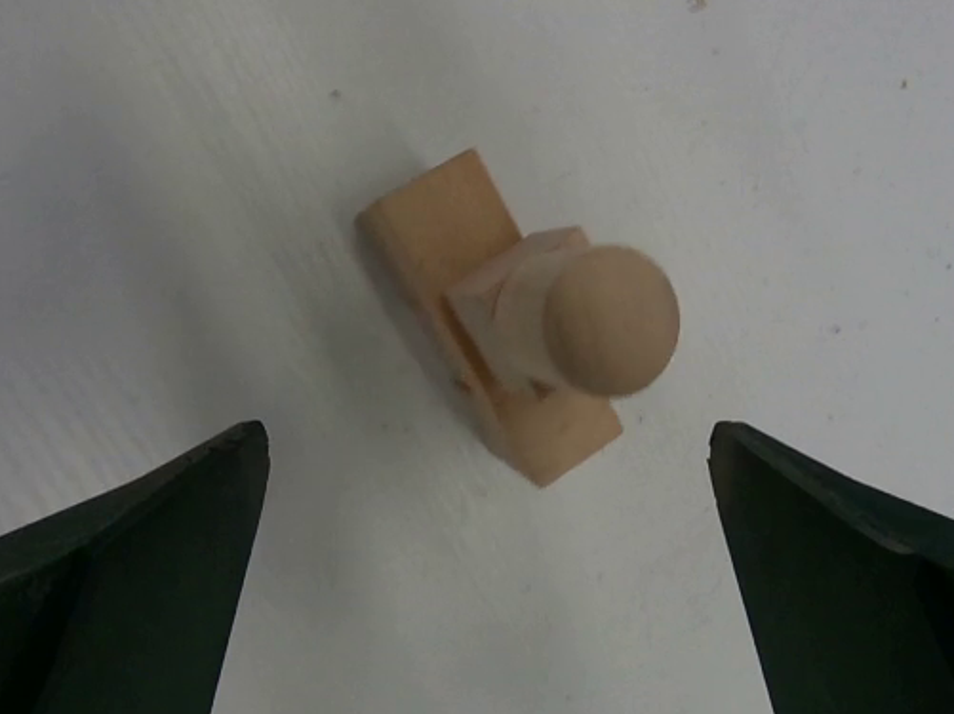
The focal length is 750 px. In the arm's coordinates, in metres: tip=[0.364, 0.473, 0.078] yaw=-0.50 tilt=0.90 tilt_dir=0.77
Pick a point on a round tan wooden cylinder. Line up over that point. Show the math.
Round tan wooden cylinder: at (587, 317)
Spot straight below the gripper: (404, 381)
Gap right in the image: about 0.010 m
Gap up in the image: about 0.020 m
Image right, in the arm's axes = (cos(yaw), sin(yaw)) = (cos(-0.50), sin(-0.50)) = (0.878, -0.479)
Image up, in the arm's axes = (-sin(yaw), cos(yaw)) = (0.479, 0.878)
Move = gap right * image right + gap up * image up = 0.010 * (0.878, -0.479) + 0.020 * (0.479, 0.878) = (0.018, 0.013) m
Goal = tip + move = (0.364, 0.473) + (0.018, 0.013) = (0.382, 0.486) m
Distance to move = sqrt(0.018^2 + 0.013^2) = 0.022 m
Lined up before the move (within 0.02 m)? 0.022 >= 0.02, so no
